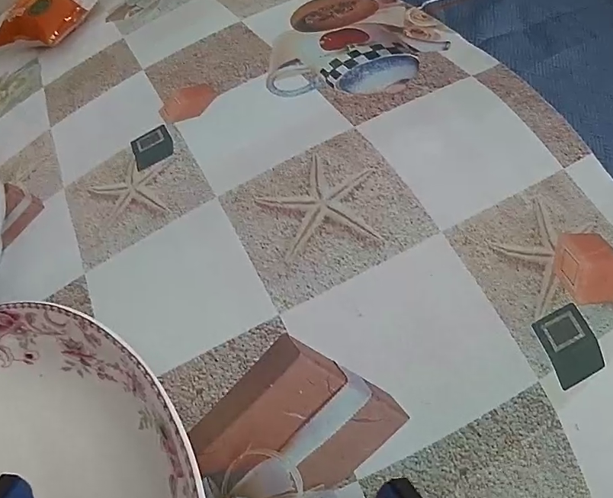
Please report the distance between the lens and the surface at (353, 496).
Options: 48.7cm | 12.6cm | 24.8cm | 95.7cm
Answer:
12.6cm
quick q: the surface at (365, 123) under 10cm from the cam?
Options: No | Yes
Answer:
No
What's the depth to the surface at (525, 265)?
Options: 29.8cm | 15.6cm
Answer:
15.6cm
